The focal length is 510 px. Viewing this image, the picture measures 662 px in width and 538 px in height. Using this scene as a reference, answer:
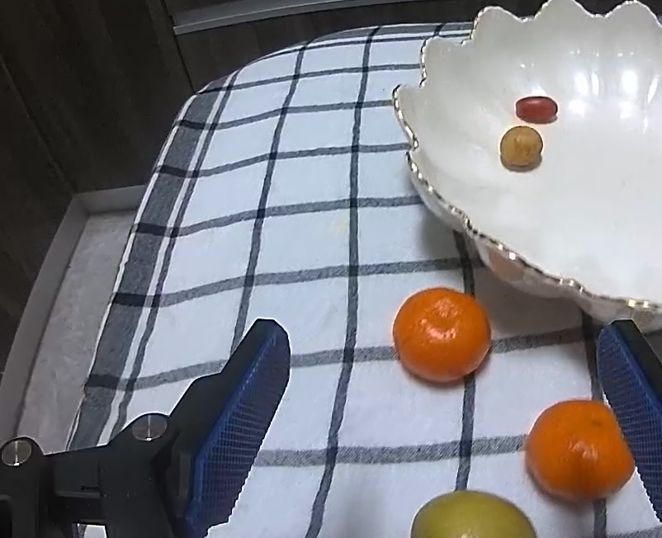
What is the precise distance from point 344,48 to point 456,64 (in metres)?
0.161

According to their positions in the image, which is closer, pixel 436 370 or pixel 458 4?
pixel 436 370

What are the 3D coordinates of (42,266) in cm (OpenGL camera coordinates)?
(-60.4, -1.6, -93.4)

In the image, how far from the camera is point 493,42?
32.1cm

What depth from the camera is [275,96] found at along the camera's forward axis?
40.4cm

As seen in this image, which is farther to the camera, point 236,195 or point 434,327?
point 236,195

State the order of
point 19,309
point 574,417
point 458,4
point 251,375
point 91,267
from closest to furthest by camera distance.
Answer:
point 251,375 → point 574,417 → point 458,4 → point 19,309 → point 91,267

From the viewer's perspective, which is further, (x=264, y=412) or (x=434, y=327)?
(x=434, y=327)

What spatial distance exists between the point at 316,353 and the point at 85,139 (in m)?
0.878

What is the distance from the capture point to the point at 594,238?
258mm

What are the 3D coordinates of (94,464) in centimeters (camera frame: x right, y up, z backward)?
(-4.3, -3.5, -7.9)

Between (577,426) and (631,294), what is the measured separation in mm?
98

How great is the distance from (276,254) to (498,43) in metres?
0.215

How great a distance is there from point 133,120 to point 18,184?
0.274 metres

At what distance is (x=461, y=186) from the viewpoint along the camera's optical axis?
11.04 inches

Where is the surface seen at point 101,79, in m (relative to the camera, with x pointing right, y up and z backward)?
(-0.430, 0.316, -0.807)

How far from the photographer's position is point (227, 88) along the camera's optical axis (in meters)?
0.427

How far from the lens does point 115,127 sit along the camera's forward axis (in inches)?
35.27

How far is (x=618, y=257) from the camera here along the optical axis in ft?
0.809

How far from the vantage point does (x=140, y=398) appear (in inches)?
10.16

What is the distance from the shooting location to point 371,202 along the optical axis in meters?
0.315

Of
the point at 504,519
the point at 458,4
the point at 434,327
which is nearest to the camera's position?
the point at 504,519

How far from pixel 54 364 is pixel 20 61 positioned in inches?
22.11
